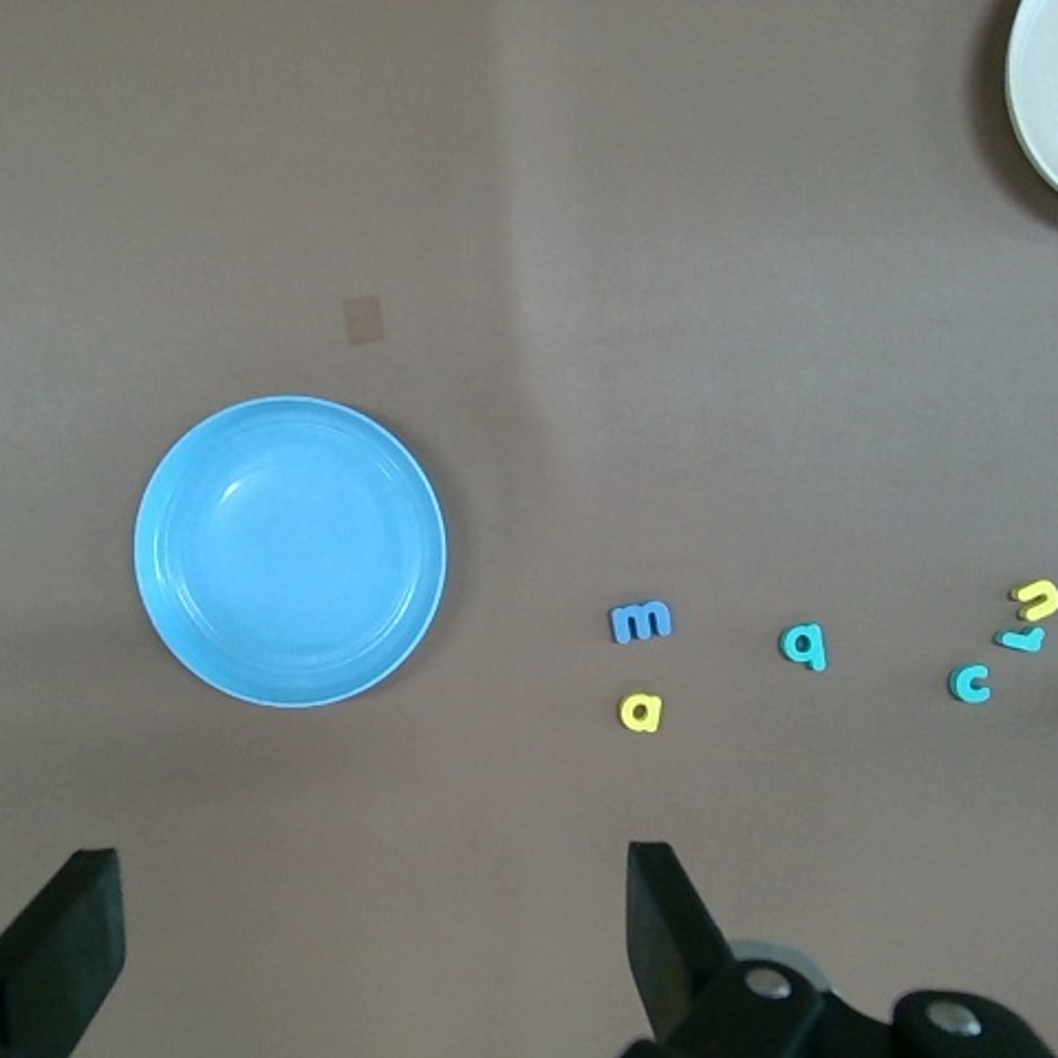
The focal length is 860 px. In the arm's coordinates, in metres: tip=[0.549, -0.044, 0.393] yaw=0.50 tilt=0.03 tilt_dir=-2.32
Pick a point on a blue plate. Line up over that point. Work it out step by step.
Blue plate: pixel (289, 527)
Where the gripper would land: (434, 577)
Offset right in the picture ≈ -0.094 m
Offset up in the picture ≈ 0.033 m
Picture right, in the arm's axes = (cos(yaw), sin(yaw)) = (cos(0.50), sin(0.50)) = (0.878, 0.479)
Picture up, in the arm's axes = (-sin(yaw), cos(yaw)) = (-0.479, 0.878)
Move = offset right · picture right + offset up · picture up = -0.094 · (0.878, 0.479) + 0.033 · (-0.479, 0.878) = (-0.098, -0.016) m
Target = tip + move = (0.549, -0.044) + (-0.098, -0.016) = (0.451, -0.060) m
Length of the move = √((-0.098)² + (-0.016)²) = 0.099 m
Lined up before the move (within 0.02 m)? 0.099 ≥ 0.02, so no
